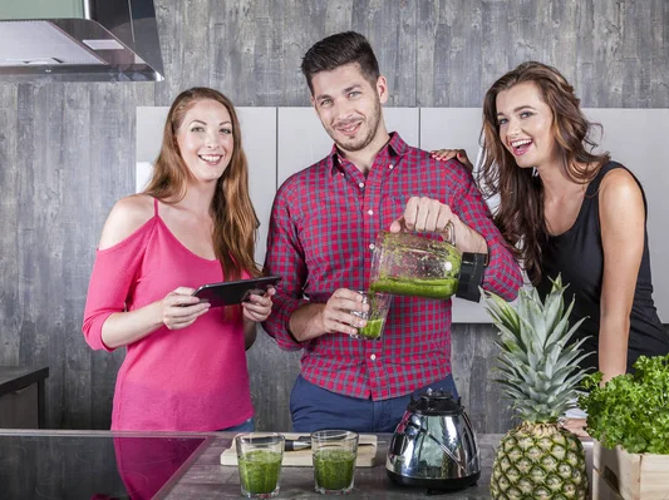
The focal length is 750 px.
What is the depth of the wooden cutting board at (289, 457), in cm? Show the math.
Opposite edges: (224, 450), (377, 449)
Actual size: about 30.0 cm
Size in the image = sqrt((377 - 224)^2 + (450 - 449)^2) = 153 px
Depth = focal length * actual size / size in the image = 750 * 30.0 / 153 = 147.1 cm
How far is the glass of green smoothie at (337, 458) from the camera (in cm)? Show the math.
Opposite edges: (335, 430), (335, 494)
Actual size: about 11.1 cm
Size in the image = 494 - 430 = 64 px
Depth = focal length * actual size / size in the image = 750 * 11.1 / 64 = 130.1 cm
